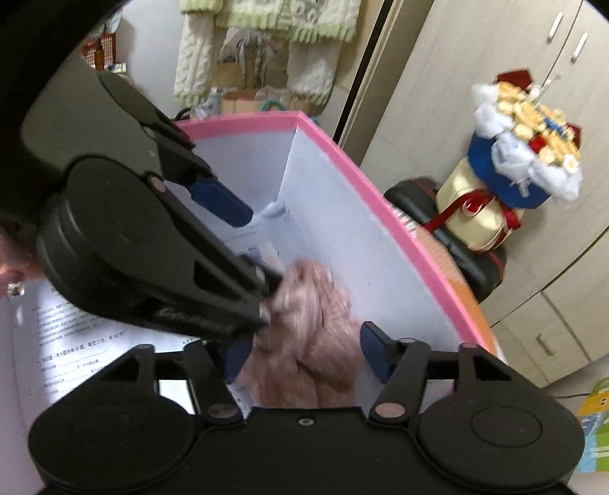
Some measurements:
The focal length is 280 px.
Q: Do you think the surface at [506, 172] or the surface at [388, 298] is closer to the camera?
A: surface at [388, 298]
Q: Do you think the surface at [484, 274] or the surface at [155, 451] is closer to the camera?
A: surface at [155, 451]
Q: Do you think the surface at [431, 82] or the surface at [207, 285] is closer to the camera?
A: surface at [207, 285]
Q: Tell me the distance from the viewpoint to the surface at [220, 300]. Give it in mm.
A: 84
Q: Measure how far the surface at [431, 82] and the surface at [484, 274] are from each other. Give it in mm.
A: 523
